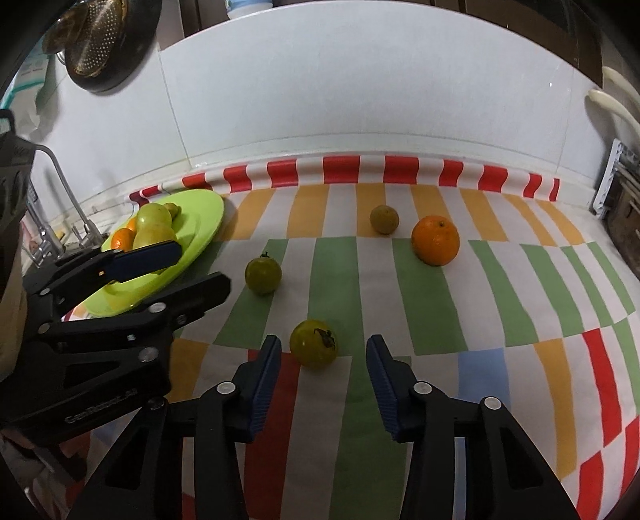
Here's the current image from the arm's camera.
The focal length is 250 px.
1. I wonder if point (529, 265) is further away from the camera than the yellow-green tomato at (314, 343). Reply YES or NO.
YES
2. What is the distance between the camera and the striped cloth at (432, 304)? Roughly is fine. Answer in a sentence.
Seen from the camera, the striped cloth at (432, 304) lies at a depth of 17 centimetres.
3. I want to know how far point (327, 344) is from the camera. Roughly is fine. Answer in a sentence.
The z-distance from the camera to point (327, 344) is 13 centimetres.
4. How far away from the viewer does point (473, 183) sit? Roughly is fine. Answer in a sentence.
Seen from the camera, point (473, 183) lies at a depth of 27 centimetres.
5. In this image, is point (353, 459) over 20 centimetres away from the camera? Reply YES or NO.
NO
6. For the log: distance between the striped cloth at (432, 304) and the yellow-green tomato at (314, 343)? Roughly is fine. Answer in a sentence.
The distance separating the striped cloth at (432, 304) and the yellow-green tomato at (314, 343) is roughly 9 centimetres.
